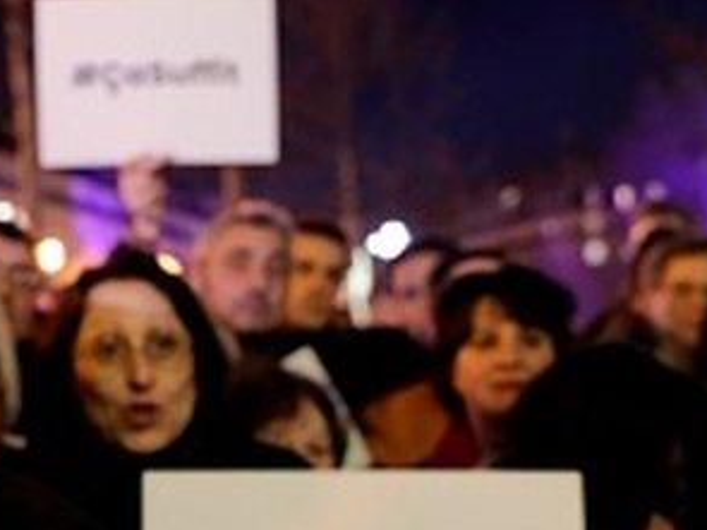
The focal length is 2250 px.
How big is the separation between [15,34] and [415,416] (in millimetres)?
14721

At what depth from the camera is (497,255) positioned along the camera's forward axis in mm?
7641

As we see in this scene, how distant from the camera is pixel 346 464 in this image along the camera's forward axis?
228 inches

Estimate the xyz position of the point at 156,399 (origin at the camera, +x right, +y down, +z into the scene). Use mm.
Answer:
(-440, 300, 5023)

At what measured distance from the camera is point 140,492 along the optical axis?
4.61 m

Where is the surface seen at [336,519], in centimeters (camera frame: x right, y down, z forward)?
(-3, 47, 414)

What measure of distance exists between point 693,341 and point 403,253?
3.11m

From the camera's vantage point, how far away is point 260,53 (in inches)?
371

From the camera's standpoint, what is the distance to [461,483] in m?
4.20

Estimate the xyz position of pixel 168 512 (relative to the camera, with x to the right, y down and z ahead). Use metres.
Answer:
(-0.34, 0.45, 4.07)

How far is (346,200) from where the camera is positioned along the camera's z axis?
4929 centimetres

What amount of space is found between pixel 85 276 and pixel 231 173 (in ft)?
95.9

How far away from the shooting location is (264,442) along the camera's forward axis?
536cm

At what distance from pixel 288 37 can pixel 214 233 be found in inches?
1170

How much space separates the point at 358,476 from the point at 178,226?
70381 mm

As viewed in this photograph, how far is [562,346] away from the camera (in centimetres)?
622

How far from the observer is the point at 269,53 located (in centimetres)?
947
